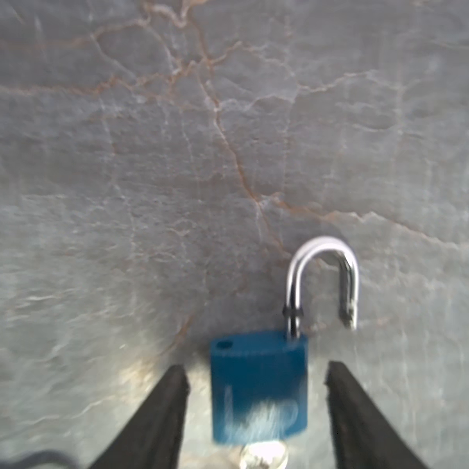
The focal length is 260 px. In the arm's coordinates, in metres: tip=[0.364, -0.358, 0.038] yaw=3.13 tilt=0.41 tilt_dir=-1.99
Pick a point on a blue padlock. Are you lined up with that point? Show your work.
Blue padlock: at (259, 385)
Going straight down, the gripper lands at: (248, 381)
Gap right in the picture ~ 0.004 m
Gap up in the picture ~ -0.002 m
Picture right, in the arm's axes = (cos(yaw), sin(yaw)) = (cos(3.13), sin(3.13)) = (-1.000, 0.012)
Picture up, in the arm's axes = (-sin(yaw), cos(yaw)) = (-0.012, -1.000)
Move = gap right * picture right + gap up * picture up = 0.004 * (-1.000, 0.012) + (-0.002) * (-0.012, -1.000) = (-0.004, 0.002) m
Goal = tip + move = (0.364, -0.358) + (-0.004, 0.002) = (0.360, -0.356) m
Length of the move = sqrt((-0.004)**2 + 0.002**2) = 0.004 m
Lined up (within 0.02 m)? 0.004 < 0.02, so yes
